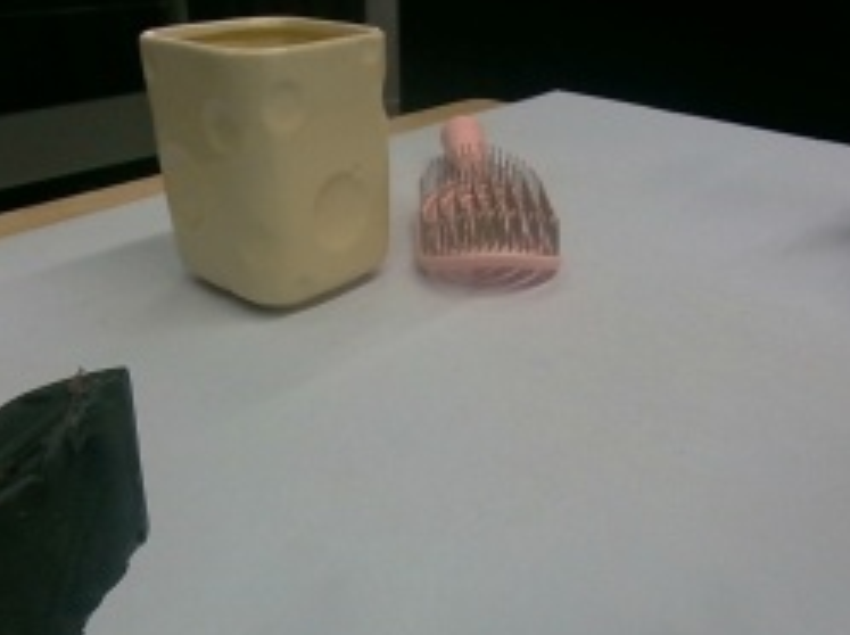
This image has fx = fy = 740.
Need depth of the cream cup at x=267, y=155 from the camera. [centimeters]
28.8 centimeters or so.
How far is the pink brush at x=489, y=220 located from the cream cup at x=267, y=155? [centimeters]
That's roughly 11.4 centimeters.
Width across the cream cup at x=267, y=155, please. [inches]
Around 3.8 inches, I'd say.
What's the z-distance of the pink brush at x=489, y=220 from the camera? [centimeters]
It's 35.6 centimeters away.
